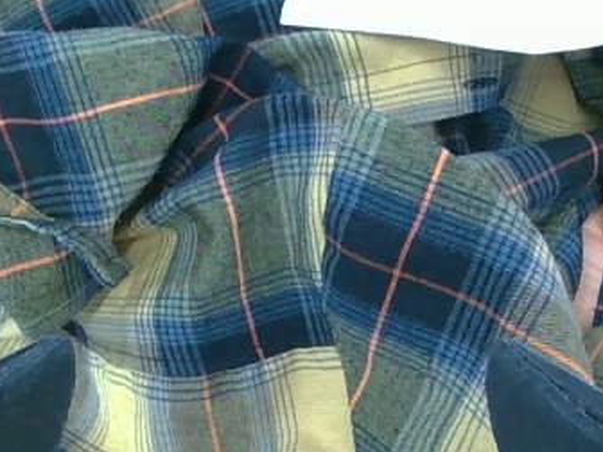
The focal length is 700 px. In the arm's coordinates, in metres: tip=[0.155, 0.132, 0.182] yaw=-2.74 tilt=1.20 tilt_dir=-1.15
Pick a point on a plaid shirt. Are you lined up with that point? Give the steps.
Plaid shirt: at (282, 230)
Spot straight below the gripper: (308, 425)
Offset right in the image ≈ -0.008 m
Offset up in the image ≈ 0.068 m
Image right, in the arm's axes = (cos(yaw), sin(yaw)) = (cos(-2.74), sin(-2.74)) = (-0.920, -0.391)
Image up, in the arm's axes = (-sin(yaw), cos(yaw)) = (0.391, -0.920)
Move = offset right * image right + offset up * image up = -0.008 * (-0.920, -0.391) + 0.068 * (0.391, -0.920) = (0.034, -0.059) m
Goal = tip + move = (0.155, 0.132) + (0.034, -0.059) = (0.189, 0.073) m
Length of the move = sqrt(0.034^2 + (-0.059)^2) = 0.068 m
Lined up (within 0.02 m)? 0.068 >= 0.02, so no
